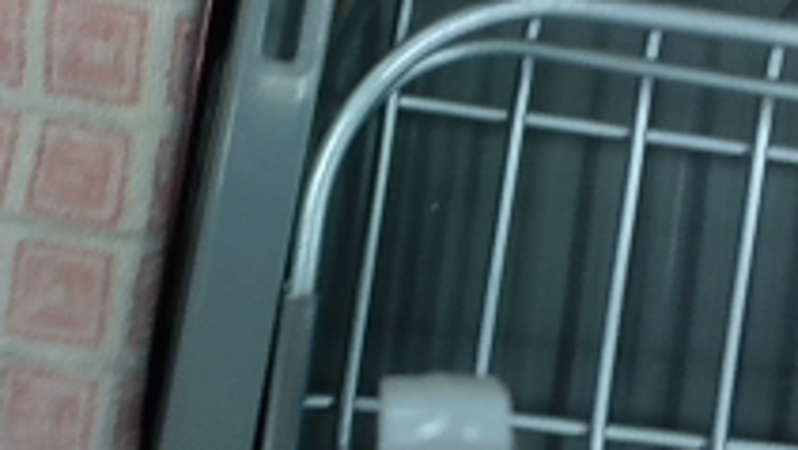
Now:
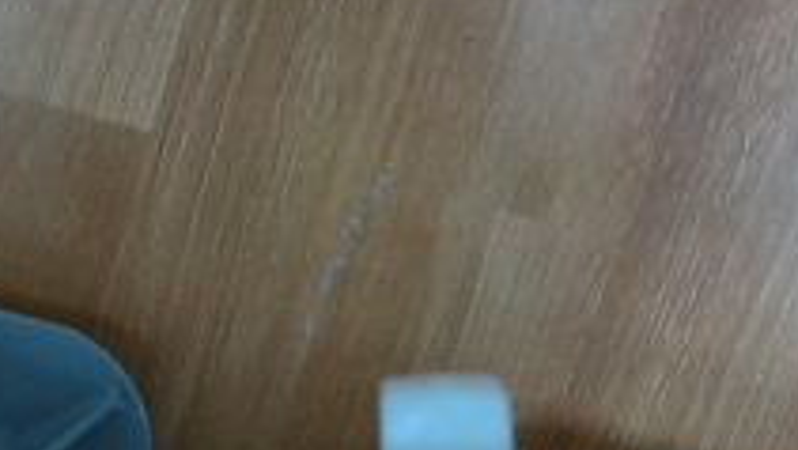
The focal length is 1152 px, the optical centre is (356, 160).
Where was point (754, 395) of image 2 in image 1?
out of view
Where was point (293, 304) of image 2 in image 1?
out of view
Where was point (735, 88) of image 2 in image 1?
out of view
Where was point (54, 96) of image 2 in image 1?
out of view
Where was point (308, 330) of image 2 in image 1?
out of view
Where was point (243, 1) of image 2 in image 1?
out of view
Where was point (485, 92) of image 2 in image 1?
out of view
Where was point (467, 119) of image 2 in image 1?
out of view
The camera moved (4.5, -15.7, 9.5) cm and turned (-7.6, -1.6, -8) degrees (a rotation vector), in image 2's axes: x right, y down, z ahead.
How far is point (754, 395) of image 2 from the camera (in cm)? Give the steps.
Match in image 1: out of view, so can't triangulate
Estimated depth ≈ 22.0 cm
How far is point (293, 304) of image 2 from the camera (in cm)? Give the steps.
Match in image 1: out of view, so can't triangulate
Estimated depth ≈ 21.0 cm
